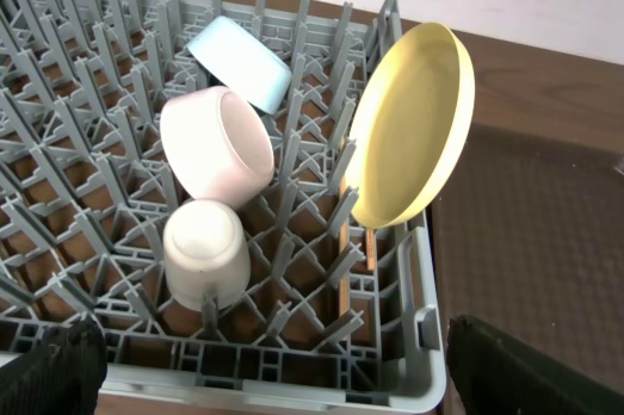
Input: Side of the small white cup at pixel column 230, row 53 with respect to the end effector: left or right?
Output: left
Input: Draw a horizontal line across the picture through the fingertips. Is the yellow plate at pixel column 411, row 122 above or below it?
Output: above
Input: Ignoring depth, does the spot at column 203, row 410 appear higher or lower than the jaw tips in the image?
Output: lower
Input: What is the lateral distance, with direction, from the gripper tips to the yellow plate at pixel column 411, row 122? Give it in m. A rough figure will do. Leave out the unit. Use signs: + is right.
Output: +0.13
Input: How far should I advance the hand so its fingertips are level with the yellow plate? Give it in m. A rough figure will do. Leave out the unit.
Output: 0.29
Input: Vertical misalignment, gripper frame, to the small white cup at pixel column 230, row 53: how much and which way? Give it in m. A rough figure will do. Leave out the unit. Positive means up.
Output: +0.04
